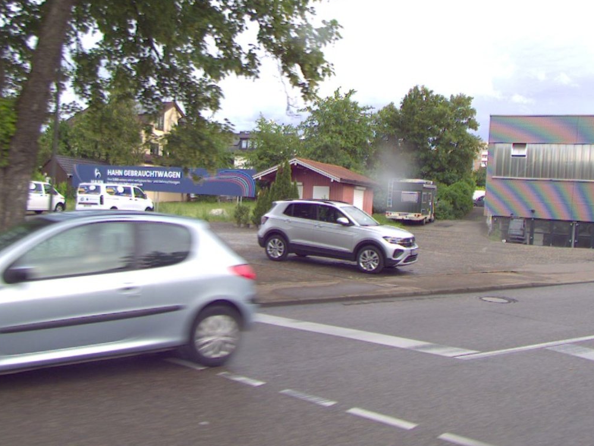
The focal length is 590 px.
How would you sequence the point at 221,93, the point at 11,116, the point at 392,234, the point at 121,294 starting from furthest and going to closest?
1. the point at 392,234
2. the point at 221,93
3. the point at 11,116
4. the point at 121,294

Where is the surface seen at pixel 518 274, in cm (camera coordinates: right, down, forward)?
(478, 108, 1302)

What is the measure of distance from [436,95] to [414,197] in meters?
30.5

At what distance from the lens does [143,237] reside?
219 inches

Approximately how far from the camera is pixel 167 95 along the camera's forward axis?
44.7ft

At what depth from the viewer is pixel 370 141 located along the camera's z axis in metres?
69.3

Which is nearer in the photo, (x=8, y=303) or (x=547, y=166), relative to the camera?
(x=8, y=303)

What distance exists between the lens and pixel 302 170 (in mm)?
29806

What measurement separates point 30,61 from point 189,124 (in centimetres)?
474

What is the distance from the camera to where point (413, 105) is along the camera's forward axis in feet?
207

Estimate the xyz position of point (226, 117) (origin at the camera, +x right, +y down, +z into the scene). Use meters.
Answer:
(-1.54, -2.21, 12.62)

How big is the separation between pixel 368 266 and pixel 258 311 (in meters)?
8.42

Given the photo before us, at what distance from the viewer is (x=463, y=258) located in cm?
1743

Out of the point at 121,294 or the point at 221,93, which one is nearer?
the point at 121,294

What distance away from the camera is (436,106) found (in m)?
61.5

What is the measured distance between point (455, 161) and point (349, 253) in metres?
50.6

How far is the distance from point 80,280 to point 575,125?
140 ft

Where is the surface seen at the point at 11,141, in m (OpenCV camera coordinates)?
(-4.59, -1.26, 9.11)

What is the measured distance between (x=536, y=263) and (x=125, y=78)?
38.0 feet

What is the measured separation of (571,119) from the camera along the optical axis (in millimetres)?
41523

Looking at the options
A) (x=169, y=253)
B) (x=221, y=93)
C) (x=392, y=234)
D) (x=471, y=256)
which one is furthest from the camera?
(x=471, y=256)

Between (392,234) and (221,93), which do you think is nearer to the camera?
(221,93)

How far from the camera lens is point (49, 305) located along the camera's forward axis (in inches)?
183
